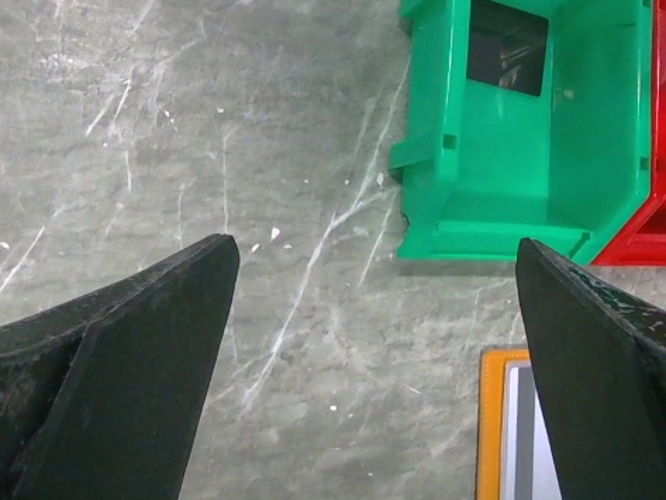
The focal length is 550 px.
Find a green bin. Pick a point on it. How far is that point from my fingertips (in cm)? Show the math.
Where the fingertips would meet: at (401, 253), depth ≈ 14.9 cm
Green bin: at (528, 10), depth ≈ 35.7 cm
Forward = object depth - fingertip depth = 35.7 - 14.9 = 20.8 cm
Right of the fingertips ≈ 8.4 cm
Down from the fingertips ≈ -13.1 cm
Distance = √(forward² + right² + down²) = √(20.8² + 8.4² + (-13.1)²) = 26.0 cm
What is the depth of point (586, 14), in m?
0.33
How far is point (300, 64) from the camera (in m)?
0.31
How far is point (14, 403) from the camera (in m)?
0.06
